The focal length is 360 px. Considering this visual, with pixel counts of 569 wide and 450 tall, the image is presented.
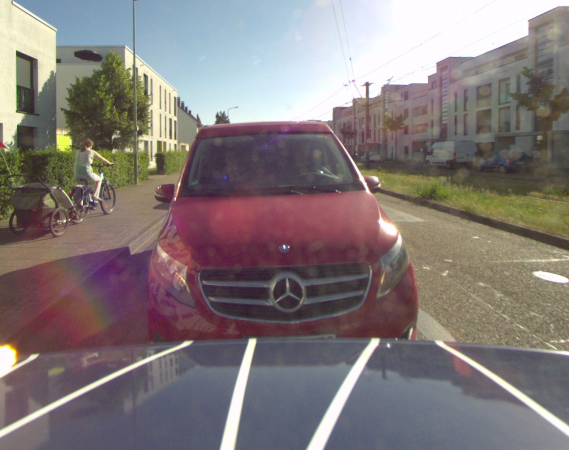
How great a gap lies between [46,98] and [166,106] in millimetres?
23008

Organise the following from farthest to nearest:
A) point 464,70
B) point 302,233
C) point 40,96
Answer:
point 464,70, point 40,96, point 302,233

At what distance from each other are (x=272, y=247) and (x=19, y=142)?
49.9ft

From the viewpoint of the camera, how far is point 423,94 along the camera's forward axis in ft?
189

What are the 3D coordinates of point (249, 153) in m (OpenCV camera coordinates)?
(-0.36, -0.72, 3.54)

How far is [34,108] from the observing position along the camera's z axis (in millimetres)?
13641

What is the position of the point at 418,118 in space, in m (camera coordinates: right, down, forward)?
(20.87, -16.93, 57.33)

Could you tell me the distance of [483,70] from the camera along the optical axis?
42.3m

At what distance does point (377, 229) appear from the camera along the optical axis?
9.06ft

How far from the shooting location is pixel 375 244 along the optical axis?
8.54 feet

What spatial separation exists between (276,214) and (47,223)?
16.1 feet

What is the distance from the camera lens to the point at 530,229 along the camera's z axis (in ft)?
22.5

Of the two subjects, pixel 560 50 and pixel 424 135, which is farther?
pixel 424 135

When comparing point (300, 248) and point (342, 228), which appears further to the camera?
point (342, 228)

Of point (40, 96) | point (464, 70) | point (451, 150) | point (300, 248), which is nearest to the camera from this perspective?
point (300, 248)

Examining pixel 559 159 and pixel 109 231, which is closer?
pixel 109 231

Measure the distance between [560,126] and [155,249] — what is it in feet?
122

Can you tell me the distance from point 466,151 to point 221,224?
110 feet

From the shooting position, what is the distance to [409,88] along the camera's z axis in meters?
58.5

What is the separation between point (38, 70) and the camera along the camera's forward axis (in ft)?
44.2

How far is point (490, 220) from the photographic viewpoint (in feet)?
25.6

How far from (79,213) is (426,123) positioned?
194ft

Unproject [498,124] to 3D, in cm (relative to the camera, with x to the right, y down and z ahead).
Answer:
(2139, -1037, 3751)
